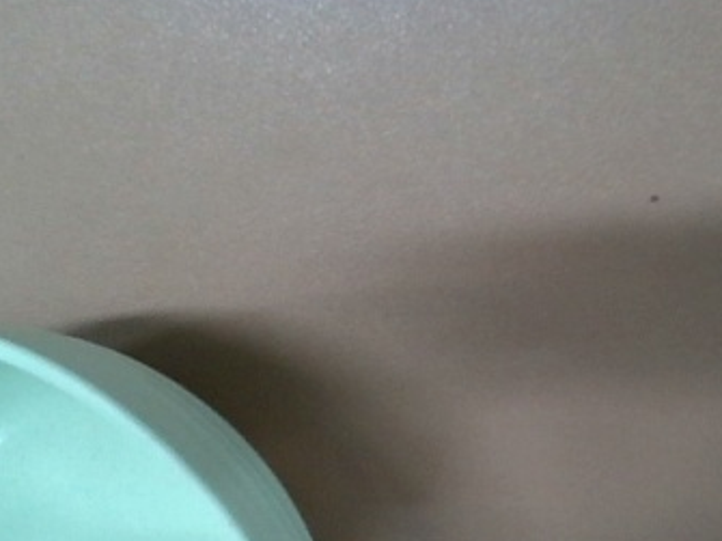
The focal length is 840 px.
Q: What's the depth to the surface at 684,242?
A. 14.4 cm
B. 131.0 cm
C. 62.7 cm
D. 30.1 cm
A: A
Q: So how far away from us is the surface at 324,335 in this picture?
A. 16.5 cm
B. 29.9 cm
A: A
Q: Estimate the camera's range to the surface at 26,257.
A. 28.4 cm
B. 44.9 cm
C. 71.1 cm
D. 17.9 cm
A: D
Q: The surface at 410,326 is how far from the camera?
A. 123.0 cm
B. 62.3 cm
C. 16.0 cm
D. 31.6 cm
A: C
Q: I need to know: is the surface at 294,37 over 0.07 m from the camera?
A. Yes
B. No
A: A
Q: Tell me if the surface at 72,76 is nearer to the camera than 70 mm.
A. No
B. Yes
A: A
